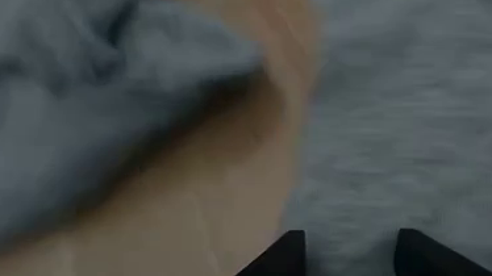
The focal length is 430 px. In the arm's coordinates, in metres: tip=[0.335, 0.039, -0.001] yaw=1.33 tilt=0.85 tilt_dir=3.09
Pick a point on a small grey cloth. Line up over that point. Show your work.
Small grey cloth: pixel (51, 67)
Where the gripper would land: (352, 248)
Offset right in the image ≈ -0.086 m
Offset up in the image ≈ 0.054 m
Image right, in the arm's axes = (cos(yaw), sin(yaw)) = (cos(1.33), sin(1.33)) = (0.238, 0.971)
Image up, in the arm's axes = (-sin(yaw), cos(yaw)) = (-0.971, 0.238)
Move = offset right * image right + offset up * image up = -0.086 * (0.238, 0.971) + 0.054 * (-0.971, 0.238) = (-0.073, -0.071) m
New position = tip + move = (0.335, 0.039) + (-0.073, -0.071) = (0.262, -0.032) m
Length of the move = sqrt((-0.073)^2 + (-0.071)^2) = 0.102 m
Lined up to begin with (within 0.02 m)? 0.102 >= 0.02, so no
